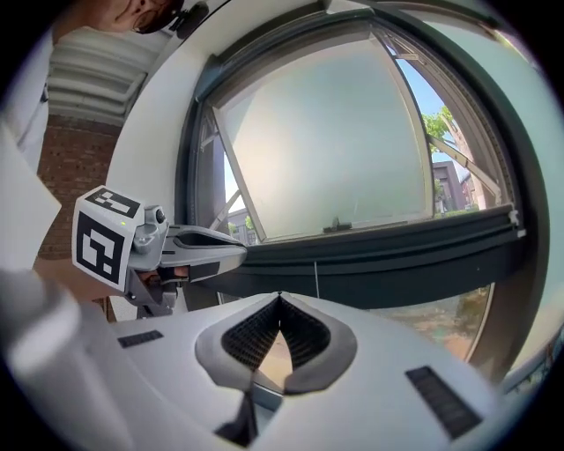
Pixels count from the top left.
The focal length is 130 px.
Q1. Which would the camera see as farther away: the spot at (356, 191) or the spot at (162, 235)?
A1. The spot at (356, 191)

Q2. Which would the camera see as farther away: the spot at (158, 220) or the spot at (218, 198)?
A2. The spot at (218, 198)

Q3. What's the depth of the spot at (265, 144) in this frame?
A3. 52.8 cm

Q4. Let me know whether the spot at (207, 218) is farther from the camera than 100 cm.
A4. No

Q5. how far is the spot at (265, 144) from the spot at (207, 218) in real life
A5. 39.4 cm

Q6. Tell me if the spot at (311, 167) is nearer to the camera than 70 cm.
A6. Yes

Q7. In three-dimensional space, how far apart are the spot at (162, 235) and the spot at (158, 220)?
A7. 2.0 cm

Q8. what's the real distance the spot at (218, 198) to the spot at (356, 191)
A8. 57.5 cm

